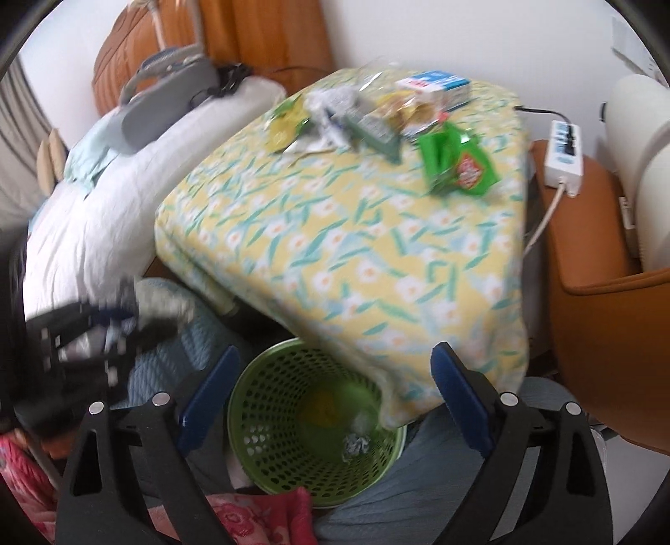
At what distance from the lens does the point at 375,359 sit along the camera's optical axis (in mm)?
175

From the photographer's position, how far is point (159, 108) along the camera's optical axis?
1.040 feet

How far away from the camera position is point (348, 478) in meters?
0.34

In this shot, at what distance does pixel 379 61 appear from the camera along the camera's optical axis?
431 mm

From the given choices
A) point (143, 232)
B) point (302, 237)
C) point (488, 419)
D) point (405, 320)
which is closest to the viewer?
point (488, 419)

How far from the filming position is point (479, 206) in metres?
0.18

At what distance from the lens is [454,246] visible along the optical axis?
17.1 cm

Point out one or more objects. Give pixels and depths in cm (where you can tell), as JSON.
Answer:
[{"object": "floral-cloth table", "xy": [335, 235], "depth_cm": 19.6}, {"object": "crumpled printed paper ball", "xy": [356, 445], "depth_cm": 47.6}, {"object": "green snack packet", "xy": [461, 164], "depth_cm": 17.3}, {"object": "power strip", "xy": [563, 147]}, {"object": "brown seat", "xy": [607, 252]}]

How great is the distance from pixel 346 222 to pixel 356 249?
0.093 feet

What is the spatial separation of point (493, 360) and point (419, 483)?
0.12 meters

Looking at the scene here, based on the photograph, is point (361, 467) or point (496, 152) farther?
point (361, 467)

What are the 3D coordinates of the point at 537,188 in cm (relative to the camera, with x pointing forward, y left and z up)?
(29.9, -32.2, 13.9)

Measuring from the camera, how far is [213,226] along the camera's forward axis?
231 mm

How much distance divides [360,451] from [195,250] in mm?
503

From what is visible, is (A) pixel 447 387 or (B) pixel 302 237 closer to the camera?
(A) pixel 447 387

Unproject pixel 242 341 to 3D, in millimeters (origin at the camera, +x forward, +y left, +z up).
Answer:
(402, 152, -108)

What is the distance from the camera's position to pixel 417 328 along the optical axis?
149 millimetres

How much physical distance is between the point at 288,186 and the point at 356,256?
0.11 m
